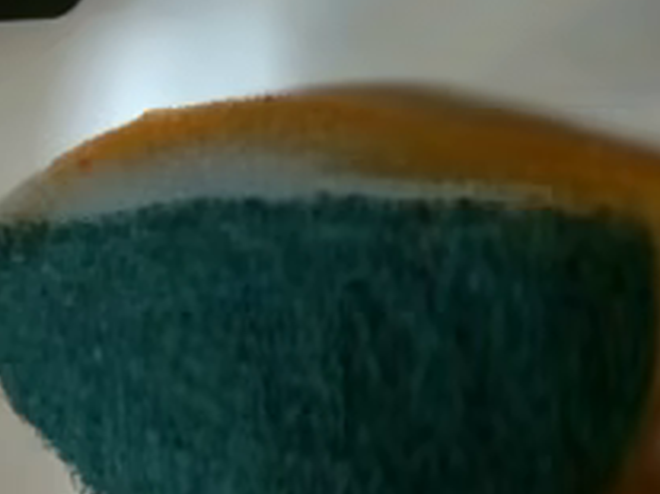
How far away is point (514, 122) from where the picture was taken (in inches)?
3.68

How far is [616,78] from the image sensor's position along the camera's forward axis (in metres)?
0.089

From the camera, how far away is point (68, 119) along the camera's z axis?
0.138m

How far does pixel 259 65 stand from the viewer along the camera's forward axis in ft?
0.395

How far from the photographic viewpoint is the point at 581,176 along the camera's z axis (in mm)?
89

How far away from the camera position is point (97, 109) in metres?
0.136
